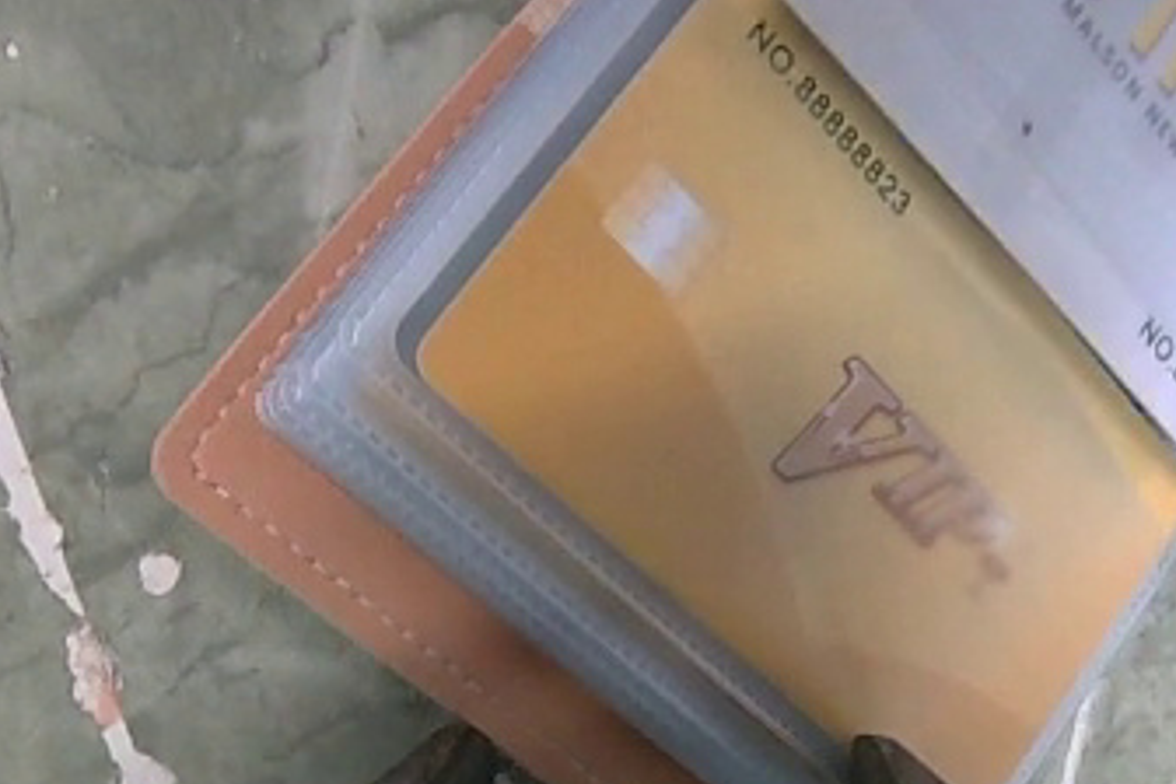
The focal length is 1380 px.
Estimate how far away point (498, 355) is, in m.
0.13
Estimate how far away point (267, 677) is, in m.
0.14
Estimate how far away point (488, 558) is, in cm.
13.9
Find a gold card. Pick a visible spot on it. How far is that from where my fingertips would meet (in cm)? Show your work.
Where the fingertips would meet: pixel (690, 766), depth ≈ 14.9 cm
Gold card: pixel (747, 341), depth ≈ 14.0 cm
Ahead = object depth - fingertip depth = 14.0 - 14.9 = -0.9 cm
Right of the fingertips ≈ 0.6 cm
Down from the fingertips ≈ -4.4 cm
Straight-line distance = sqrt(ahead^2 + right^2 + down^2) = sqrt((-0.9)^2 + 0.6^2 + (-4.4)^2) = 4.5 cm
